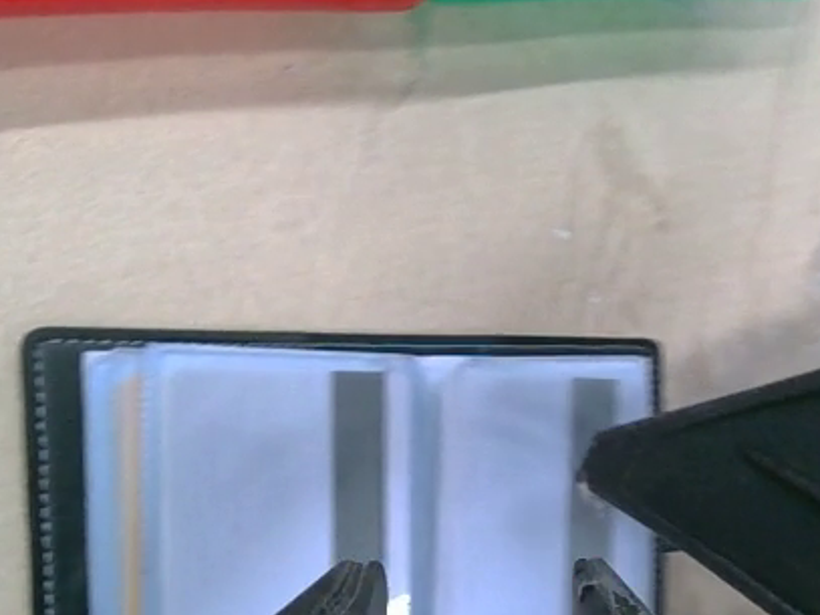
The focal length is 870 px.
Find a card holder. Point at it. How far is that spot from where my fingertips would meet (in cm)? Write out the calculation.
Where the fingertips would meet: pixel (475, 580), depth ≈ 14.8 cm
Card holder: pixel (248, 456), depth ≈ 19.4 cm
Ahead = object depth − fingertip depth = 19.4 − 14.8 = 4.6 cm
Right of the fingertips ≈ -5.3 cm
Down from the fingertips ≈ -2.0 cm
Distance = √(ahead² + right² + down²) = √(4.6² + (-5.3)² + (-2.0)²) = 7.3 cm
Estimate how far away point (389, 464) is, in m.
0.211
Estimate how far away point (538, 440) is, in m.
0.231
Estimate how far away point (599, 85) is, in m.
0.240
